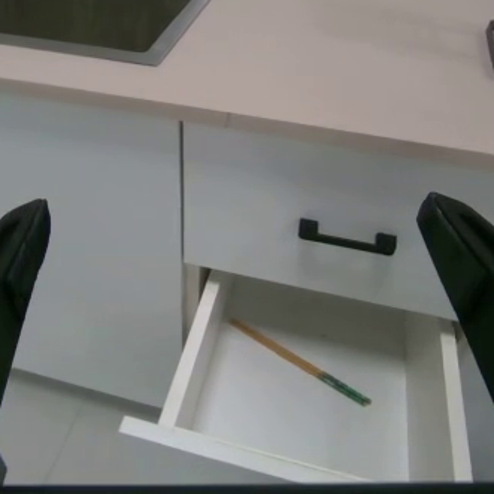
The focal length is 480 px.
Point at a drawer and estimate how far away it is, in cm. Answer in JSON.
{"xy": [255, 417], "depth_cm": 67.6}
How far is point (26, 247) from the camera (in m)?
0.111
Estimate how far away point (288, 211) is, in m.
0.530
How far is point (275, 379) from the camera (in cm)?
71.0
